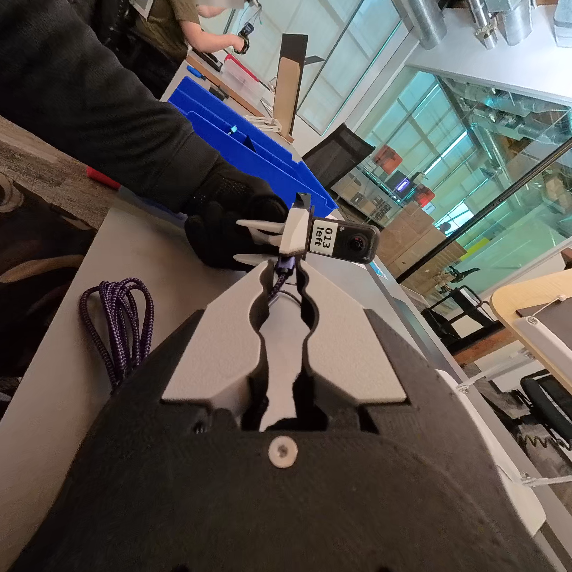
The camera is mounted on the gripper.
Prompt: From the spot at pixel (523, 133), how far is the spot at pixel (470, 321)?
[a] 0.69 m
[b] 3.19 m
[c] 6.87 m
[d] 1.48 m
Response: [b] 3.19 m

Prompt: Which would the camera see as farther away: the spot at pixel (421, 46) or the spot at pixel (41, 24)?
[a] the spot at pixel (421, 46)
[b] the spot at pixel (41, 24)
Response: [a] the spot at pixel (421, 46)

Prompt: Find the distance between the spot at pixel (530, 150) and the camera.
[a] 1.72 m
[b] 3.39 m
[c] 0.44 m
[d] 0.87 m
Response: [b] 3.39 m

